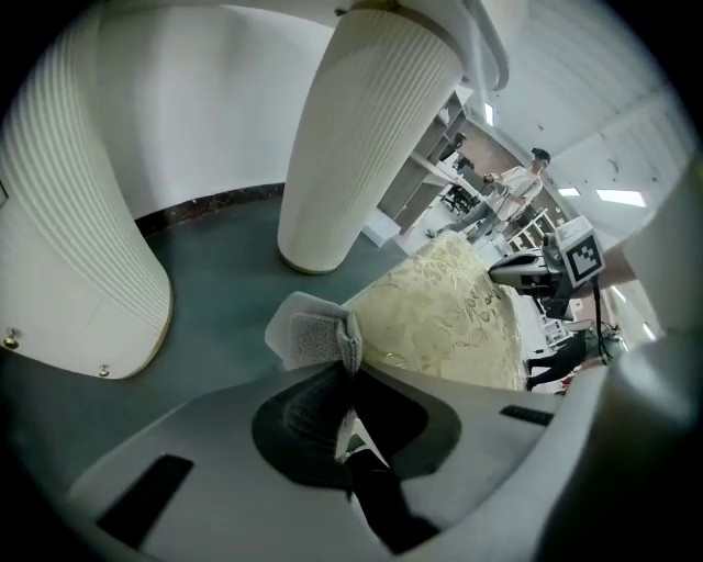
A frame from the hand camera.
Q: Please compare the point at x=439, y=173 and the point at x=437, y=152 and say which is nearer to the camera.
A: point at x=439, y=173
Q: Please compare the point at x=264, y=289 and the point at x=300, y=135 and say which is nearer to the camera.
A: point at x=300, y=135
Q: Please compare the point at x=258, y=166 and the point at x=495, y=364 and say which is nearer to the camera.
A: point at x=495, y=364
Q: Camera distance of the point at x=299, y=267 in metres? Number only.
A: 0.584
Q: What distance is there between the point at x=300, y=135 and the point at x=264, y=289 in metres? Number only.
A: 0.453
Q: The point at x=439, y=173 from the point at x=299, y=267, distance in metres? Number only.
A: 1.136
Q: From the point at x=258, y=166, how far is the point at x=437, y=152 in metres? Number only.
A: 1.584
